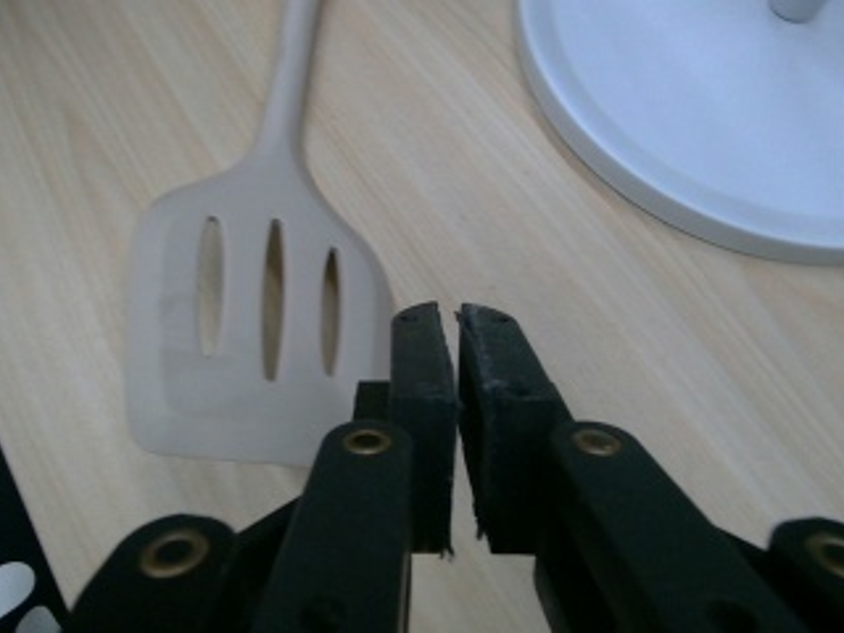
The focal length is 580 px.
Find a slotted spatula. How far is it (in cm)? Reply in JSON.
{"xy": [225, 404], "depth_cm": 14.2}
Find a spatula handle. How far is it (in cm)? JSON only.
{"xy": [283, 125], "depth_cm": 20.7}
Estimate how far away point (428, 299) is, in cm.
19.4
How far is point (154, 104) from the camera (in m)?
0.22
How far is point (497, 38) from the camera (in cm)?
22.8
